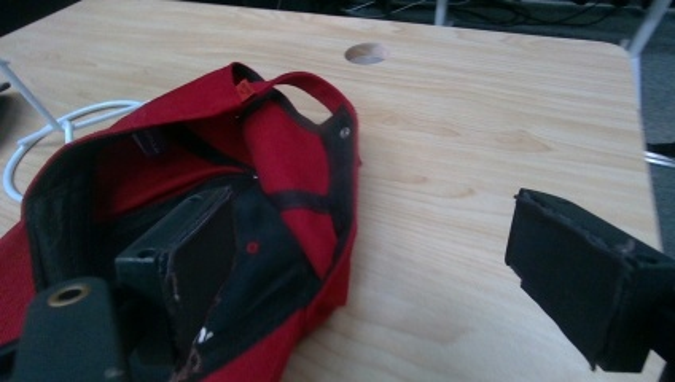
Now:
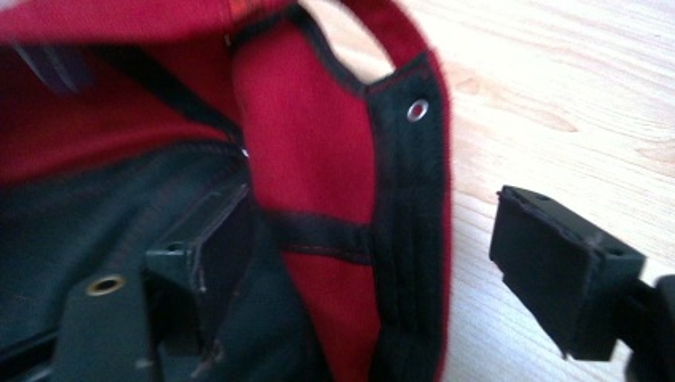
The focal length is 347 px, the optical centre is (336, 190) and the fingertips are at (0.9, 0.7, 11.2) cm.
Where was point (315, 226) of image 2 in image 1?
[296, 196]
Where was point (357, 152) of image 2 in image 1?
[316, 158]
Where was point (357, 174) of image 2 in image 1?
[317, 169]
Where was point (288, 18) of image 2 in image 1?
[270, 98]
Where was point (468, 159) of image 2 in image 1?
[392, 161]
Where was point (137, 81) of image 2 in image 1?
[189, 148]
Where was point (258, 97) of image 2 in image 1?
[258, 141]
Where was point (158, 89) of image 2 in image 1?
[201, 150]
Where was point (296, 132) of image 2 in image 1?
[282, 154]
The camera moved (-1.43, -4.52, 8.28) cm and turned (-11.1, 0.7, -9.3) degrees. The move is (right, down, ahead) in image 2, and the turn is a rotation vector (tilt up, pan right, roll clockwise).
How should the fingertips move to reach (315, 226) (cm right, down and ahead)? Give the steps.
Match in image 1: (296, 196)
Lens distortion: small
With the camera's turn undone = (296, 196) rotated by (11.1, -0.7, 9.3) degrees = (296, 121)
Shift in y = 121 − 226 = -105 px
Pixels from centre = 121 − 190 = -69 px
Depth = (focal length × move down − pixels from centre × move ahead) / shift = (347 × (-4.52) − (-69) × 8.28) / (-105) = (-1568.44 − (-571.32)) / (-105) = -997.12 / (-105) = 9.5 cm
Right of the camera = (x − centre x) × depth / focal length = (315 − 336) × 9.5 / 347 = -0.6 cm
Down from the camera = (y − centre y) × depth / focal length = (226 − 190) × 9.5 / 347 = 1.0 cm
Offset = (right, down, depth) − fingertips = (-0.6, 1.0, 9.5) − (0.9, 0.7, 11.2) = (-1.5, 0.3, -1.7) cm
Is that point where the fingertips would close? yes
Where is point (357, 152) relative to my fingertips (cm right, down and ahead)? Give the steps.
Match in image 1: (316, 158)
Lens distortion: small
With the camera's turn undone = (316, 158) rotated by (11.1, -0.7, 9.3) degrees = (322, 85)
Shift in y = 85 − 152 = -67 px
Pixels from centre = 85 − 190 = -105 px
Depth = (focal length × move down − pixels from centre × move ahead) / shift = (347 × (-4.52) − (-105) × 8.28) / (-67) = (-1568.44 − (-869.4)) / (-67) = -699.04 / (-67) = 10.4 cm
Right of the camera = (x − centre x) × depth / focal length = (357 − 336) × 10.4 / 347 = 0.6 cm
Down from the camera = (y − centre y) × depth / focal length = (152 − 190) × 10.4 / 347 = -1.1 cm
Offset = (right, down, depth) − fingertips = (0.6, -1.1, 10.4) − (0.9, 0.7, 11.2) = (-0.3, -1.8, -0.8) cm
Is that point where the fingertips would close? no
